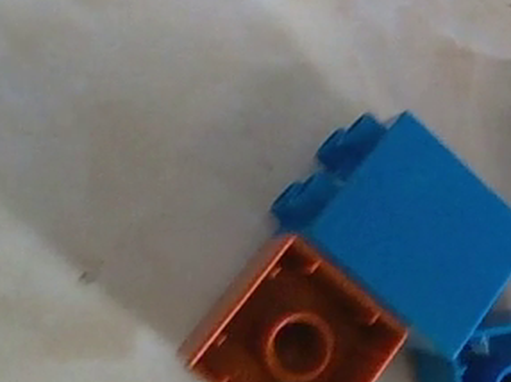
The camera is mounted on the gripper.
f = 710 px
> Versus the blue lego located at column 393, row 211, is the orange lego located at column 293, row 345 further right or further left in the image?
left
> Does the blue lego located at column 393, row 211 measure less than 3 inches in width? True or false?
true
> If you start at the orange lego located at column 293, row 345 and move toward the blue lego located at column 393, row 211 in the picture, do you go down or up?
up
